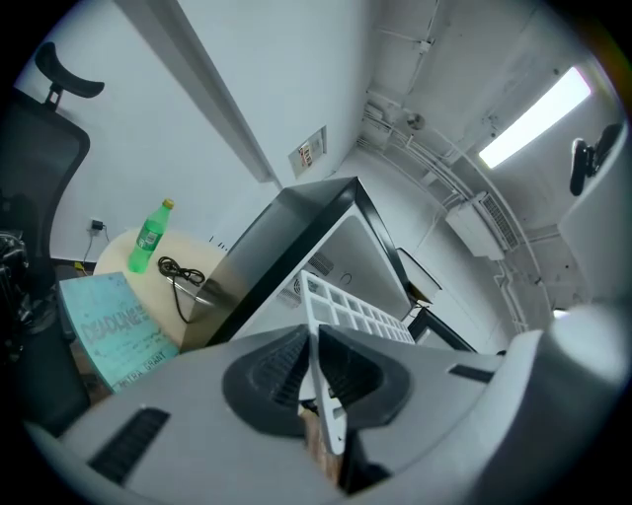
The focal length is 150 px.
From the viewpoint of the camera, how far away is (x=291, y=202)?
0.262 m

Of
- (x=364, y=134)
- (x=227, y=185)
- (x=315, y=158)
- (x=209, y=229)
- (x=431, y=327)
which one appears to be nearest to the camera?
(x=431, y=327)

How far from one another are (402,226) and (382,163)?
3.536 ft

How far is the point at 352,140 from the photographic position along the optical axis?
192.8cm

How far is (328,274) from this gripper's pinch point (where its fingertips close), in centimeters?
35.5

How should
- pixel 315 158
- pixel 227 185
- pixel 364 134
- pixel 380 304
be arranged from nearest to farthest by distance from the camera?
pixel 380 304, pixel 227 185, pixel 315 158, pixel 364 134

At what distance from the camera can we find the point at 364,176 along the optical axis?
6.863 ft

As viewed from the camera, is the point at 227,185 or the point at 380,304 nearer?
the point at 380,304

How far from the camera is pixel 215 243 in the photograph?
5.106ft

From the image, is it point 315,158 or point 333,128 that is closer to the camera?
point 333,128

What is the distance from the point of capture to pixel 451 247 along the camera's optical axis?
184.4 centimetres

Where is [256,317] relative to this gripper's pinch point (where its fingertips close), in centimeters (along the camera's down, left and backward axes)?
(2.7, 7.9, -5.5)

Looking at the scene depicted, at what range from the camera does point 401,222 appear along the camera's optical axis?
6.491 ft

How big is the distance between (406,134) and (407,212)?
109.1 cm

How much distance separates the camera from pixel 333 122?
133.6 cm

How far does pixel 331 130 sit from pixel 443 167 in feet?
4.997

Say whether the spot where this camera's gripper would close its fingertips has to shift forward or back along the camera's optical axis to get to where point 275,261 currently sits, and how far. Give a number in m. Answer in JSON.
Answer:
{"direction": "forward", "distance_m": 0.044}

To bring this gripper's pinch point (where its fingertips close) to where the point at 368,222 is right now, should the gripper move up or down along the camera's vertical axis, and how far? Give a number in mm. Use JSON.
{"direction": "up", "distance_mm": 91}

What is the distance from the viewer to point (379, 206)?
203.1cm

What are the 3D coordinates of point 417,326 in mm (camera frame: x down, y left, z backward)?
(201, -268, -322)

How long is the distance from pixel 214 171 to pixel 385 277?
4.477ft

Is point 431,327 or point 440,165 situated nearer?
point 431,327

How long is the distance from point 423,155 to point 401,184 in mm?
554

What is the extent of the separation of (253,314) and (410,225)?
7.762ft

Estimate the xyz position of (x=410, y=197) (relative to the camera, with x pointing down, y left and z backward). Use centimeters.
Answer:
(-81.5, -145.5, -198.5)

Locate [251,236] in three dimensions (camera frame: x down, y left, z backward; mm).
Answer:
(-33, 145, -322)

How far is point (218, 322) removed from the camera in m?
0.161
